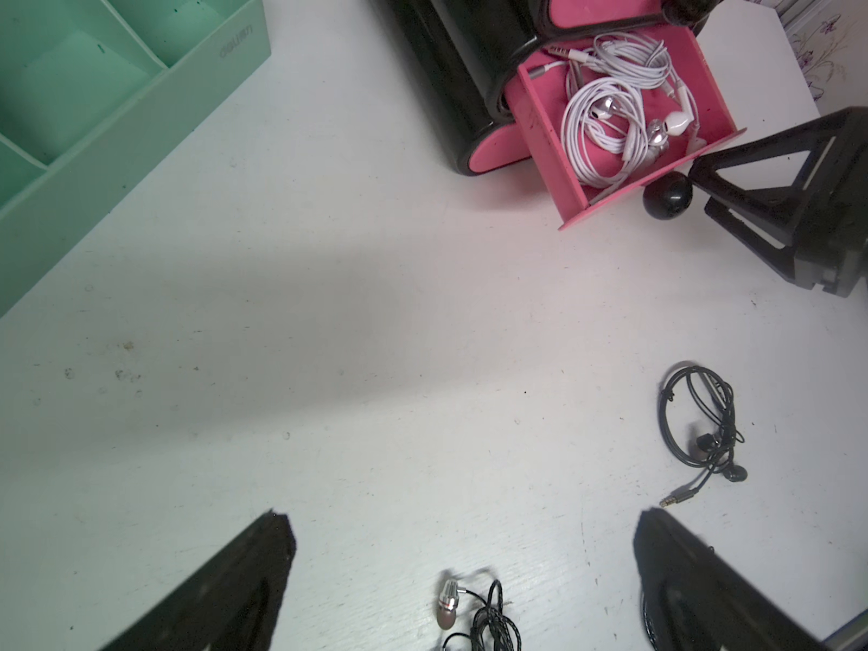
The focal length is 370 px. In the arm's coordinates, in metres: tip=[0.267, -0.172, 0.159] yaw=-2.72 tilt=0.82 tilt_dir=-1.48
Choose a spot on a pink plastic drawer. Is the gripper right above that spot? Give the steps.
Pink plastic drawer: pixel (535, 98)
Where the gripper would land: (388, 474)
Gap right in the image: about 0.058 m
Gap up in the image: about 0.195 m
Image right, in the arm's axes = (cos(yaw), sin(yaw)) = (cos(-2.72), sin(-2.72)) = (-0.912, -0.409)
Image up, in the arm's axes = (-sin(yaw), cos(yaw)) = (0.409, -0.912)
Move = gap right * image right + gap up * image up = 0.058 * (-0.912, -0.409) + 0.195 * (0.409, -0.912) = (0.027, -0.202) m
Goal = tip + move = (0.267, -0.172) + (0.027, -0.202) = (0.294, -0.374) m
Length of the move = sqrt(0.027^2 + (-0.202)^2) = 0.204 m
Lined up (within 0.02 m)? 0.204 >= 0.02, so no
